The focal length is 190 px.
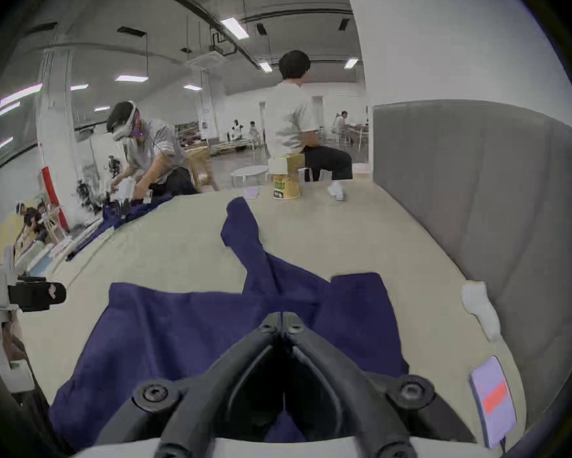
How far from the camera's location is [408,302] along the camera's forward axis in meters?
0.278

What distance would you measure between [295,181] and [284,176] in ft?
0.181

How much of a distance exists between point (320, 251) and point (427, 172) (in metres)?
0.391

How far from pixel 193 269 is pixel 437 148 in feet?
2.298

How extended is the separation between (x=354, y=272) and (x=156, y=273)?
48.9 cm

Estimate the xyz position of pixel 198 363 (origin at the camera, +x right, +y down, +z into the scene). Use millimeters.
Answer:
(-133, 204, 214)

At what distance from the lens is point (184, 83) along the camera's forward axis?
6345 mm

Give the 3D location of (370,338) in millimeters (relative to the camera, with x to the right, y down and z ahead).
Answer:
(126, 161, 225)

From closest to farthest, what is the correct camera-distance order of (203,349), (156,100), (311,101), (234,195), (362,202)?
1. (203,349)
2. (362,202)
3. (234,195)
4. (311,101)
5. (156,100)

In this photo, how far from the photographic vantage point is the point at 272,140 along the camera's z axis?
115.5 centimetres

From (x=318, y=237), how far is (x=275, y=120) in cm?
97.2

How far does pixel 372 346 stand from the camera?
0.704 ft

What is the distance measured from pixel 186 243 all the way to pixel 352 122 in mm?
8989

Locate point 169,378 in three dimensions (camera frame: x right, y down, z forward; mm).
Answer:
(-177, 226, 183)

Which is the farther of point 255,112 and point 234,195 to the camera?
point 255,112

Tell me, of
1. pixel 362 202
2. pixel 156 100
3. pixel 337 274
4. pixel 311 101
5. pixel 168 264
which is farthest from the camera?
pixel 156 100

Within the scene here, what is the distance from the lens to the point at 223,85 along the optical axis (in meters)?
6.585

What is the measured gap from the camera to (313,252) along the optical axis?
17.14 inches

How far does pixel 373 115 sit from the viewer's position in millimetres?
705

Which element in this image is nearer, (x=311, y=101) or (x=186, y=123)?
(x=311, y=101)

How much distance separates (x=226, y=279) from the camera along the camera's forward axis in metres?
0.382

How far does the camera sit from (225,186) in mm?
3148

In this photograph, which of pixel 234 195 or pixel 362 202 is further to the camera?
pixel 234 195
